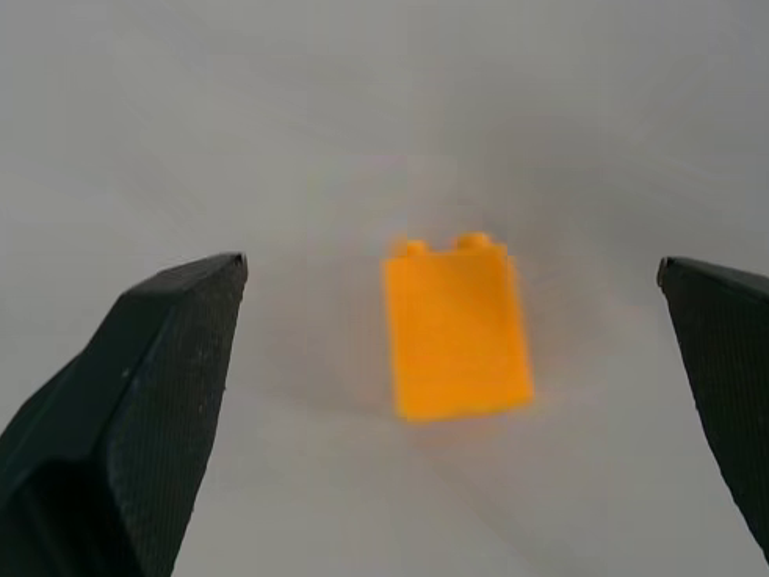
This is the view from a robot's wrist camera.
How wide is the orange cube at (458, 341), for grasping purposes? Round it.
3 cm

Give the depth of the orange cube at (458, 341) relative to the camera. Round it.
13 cm

